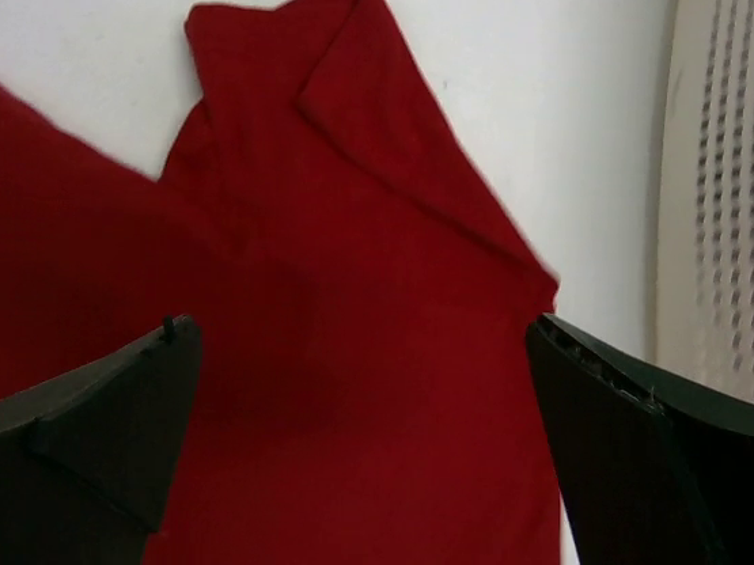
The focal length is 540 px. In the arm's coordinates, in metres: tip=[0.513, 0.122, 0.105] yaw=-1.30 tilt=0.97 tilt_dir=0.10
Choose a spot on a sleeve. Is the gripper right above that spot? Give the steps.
Sleeve: at (363, 117)
Spot straight below the gripper: (308, 315)
Gap right in the picture ≈ 0.029 m
Gap up in the picture ≈ 0.100 m
Picture right, in the arm's axes = (cos(yaw), sin(yaw)) = (cos(-1.30), sin(-1.30)) = (0.267, -0.964)
Picture up, in the arm's axes = (-sin(yaw), cos(yaw)) = (0.964, 0.267)
Move = gap right × picture right + gap up × picture up = 0.029 × (0.267, -0.964) + 0.100 × (0.964, 0.267) = (0.104, -0.001) m
Target = tip + move = (0.513, 0.122) + (0.104, -0.001) = (0.617, 0.121) m
Distance to move = √(0.104² + (-0.001)²) = 0.104 m
Lined up (within 0.02 m)? 0.104 ≥ 0.02, so no
